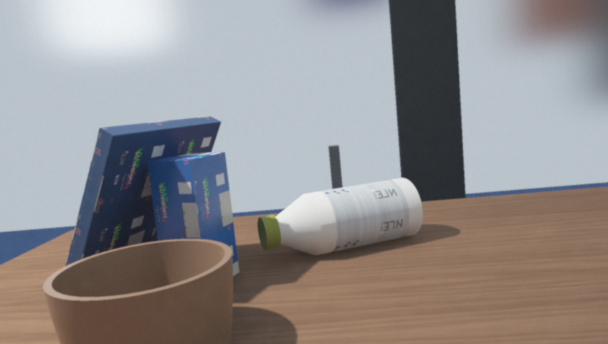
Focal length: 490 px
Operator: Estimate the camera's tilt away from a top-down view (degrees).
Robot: about 82 deg
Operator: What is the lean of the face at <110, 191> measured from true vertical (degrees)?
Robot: about 29 deg
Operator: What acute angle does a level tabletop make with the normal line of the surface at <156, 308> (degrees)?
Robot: about 5 deg
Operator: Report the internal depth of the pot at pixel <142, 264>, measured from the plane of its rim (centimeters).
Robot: about 5.1 cm
